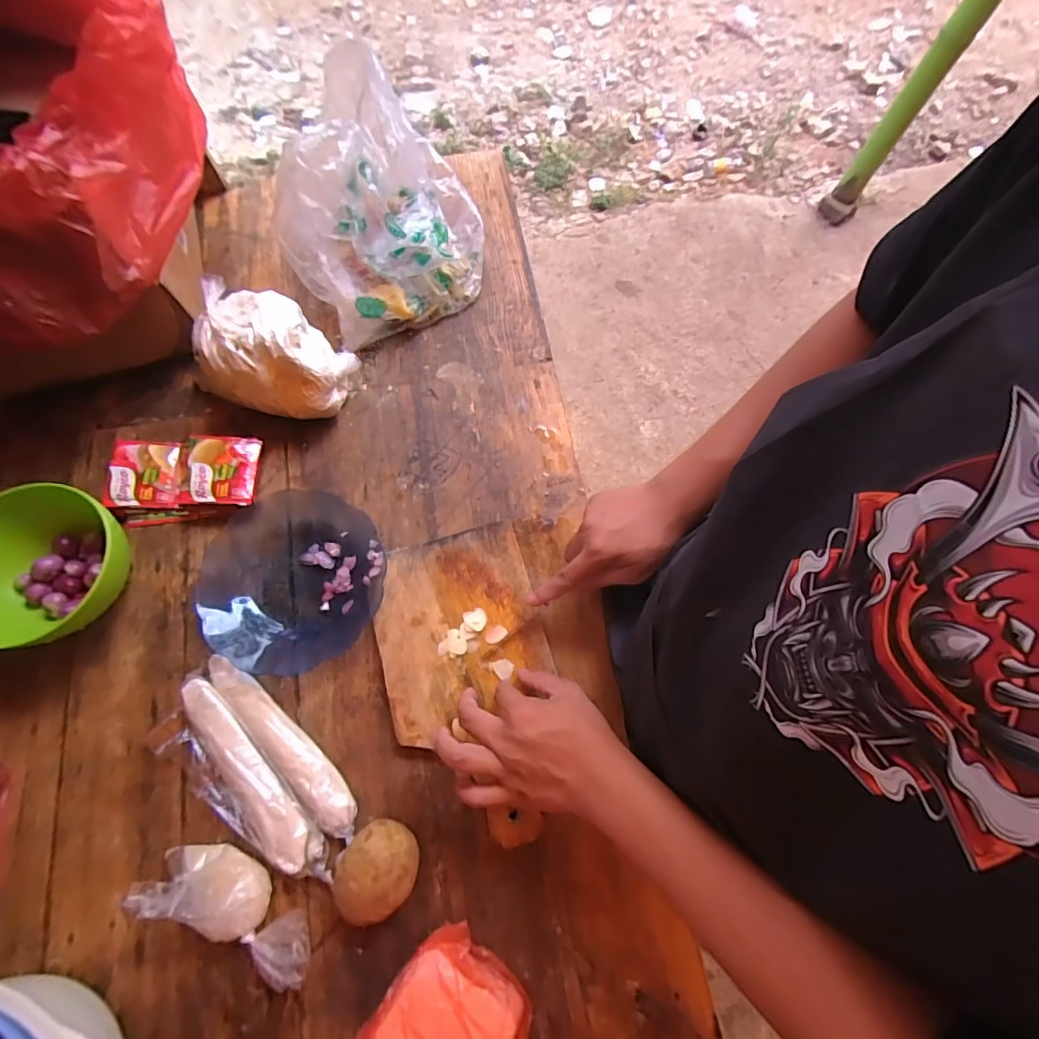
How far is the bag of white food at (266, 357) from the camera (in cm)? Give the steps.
Endpoints: (192, 334), (359, 373)
Physical size ≈ 19.2 cm
Size in pixels = √((359 − 192)² + (373 − 334)²) = 171 px
Focal length ≈ 490 px
Depth = focal length × physical size / size in pixels = 490 × 19.2 / 171 = 55.0 cm
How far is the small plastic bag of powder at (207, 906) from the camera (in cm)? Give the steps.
Endpoints: (132, 885), (305, 977)
Physical size ≈ 16.1 cm
Size in pixels = √((305 − 132)² + (977 − 885)²) = 196 px
Depth = focal length × physical size / size in pixels = 490 × 16.1 / 196 = 40.3 cm
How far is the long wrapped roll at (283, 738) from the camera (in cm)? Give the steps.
Endpoints: (212, 655), (353, 835)
Physical size ≈ 21.8 cm
Size in pixels = √((353 − 212)² + (835 − 655)²) = 229 px
Depth = focal length × physical size / size in pixels = 490 × 21.8 / 229 = 46.6 cm
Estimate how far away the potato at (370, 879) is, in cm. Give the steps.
Endpoints: (375, 819), (375, 924)
Physical size ≈ 9.2 cm
Size in pixels = 924 − 819 = 105 px
Depth = focal length × physical size / size in pixels = 490 × 9.2 / 105 = 42.9 cm
